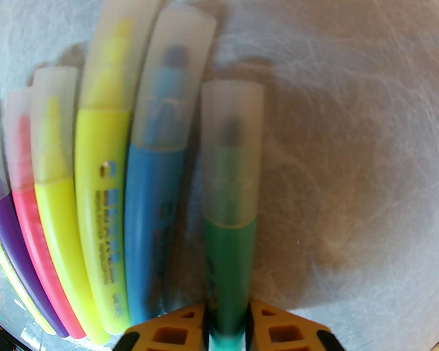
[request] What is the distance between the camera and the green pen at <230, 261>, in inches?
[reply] 2.5 inches
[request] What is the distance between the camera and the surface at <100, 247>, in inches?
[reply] 2.5 inches
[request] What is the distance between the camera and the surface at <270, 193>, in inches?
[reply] 2.7 inches
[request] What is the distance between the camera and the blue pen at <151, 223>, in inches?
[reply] 2.4 inches
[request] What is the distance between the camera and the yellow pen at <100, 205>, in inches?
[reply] 2.3 inches
